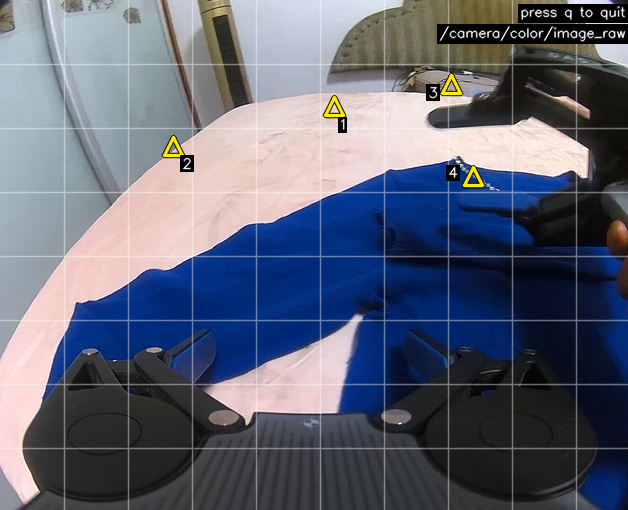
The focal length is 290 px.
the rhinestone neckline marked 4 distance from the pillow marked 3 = 87 centimeters
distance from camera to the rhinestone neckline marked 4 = 25 centimeters
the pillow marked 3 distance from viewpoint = 82 centimeters
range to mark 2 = 114 centimeters
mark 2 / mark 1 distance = 96 centimeters
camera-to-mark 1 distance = 49 centimeters
